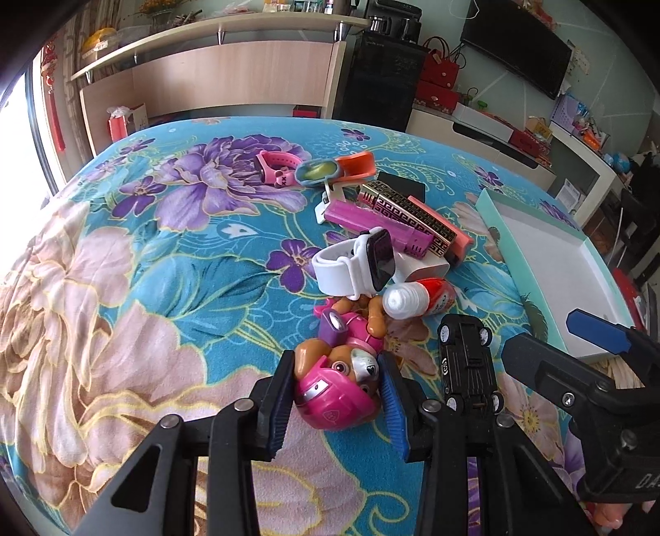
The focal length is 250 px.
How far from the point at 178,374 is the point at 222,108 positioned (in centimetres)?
170.5

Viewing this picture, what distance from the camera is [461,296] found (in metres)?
0.18

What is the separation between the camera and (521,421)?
124 millimetres

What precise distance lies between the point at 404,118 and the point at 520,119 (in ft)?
3.83

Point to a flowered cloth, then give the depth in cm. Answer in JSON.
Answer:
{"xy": [144, 288], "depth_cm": 14.1}

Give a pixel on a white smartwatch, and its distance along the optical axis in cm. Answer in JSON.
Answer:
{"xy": [359, 262], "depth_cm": 12.6}

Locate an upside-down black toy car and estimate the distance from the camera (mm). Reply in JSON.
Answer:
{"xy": [468, 364], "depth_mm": 122}

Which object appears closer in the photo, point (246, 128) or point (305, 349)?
point (305, 349)

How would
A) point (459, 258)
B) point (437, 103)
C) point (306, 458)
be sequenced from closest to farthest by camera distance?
point (306, 458), point (459, 258), point (437, 103)

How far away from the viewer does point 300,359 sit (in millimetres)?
105

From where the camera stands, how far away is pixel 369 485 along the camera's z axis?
0.328 ft

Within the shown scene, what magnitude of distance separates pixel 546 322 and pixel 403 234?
14.5 centimetres

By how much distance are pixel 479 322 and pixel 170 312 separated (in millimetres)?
198

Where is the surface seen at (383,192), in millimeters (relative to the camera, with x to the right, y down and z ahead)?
(36, -74, 178)

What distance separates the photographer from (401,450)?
66 millimetres

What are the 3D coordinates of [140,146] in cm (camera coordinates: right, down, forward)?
(-31.4, -23.2, 26.7)

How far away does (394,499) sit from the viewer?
95 mm

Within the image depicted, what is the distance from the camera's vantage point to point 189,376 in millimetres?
117

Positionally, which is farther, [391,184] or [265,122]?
[265,122]

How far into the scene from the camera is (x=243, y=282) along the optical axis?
0.16m

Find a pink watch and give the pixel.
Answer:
[274, 169]
